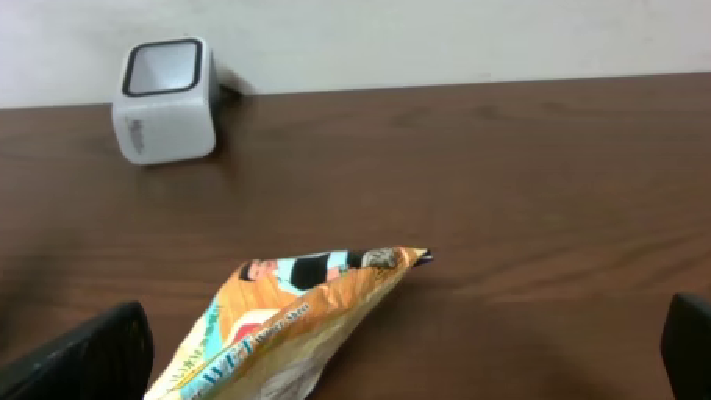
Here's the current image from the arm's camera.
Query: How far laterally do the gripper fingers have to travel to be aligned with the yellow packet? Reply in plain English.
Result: That's 4.6 centimetres left.
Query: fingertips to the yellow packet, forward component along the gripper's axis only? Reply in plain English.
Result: About 9.0 centimetres, forward only.
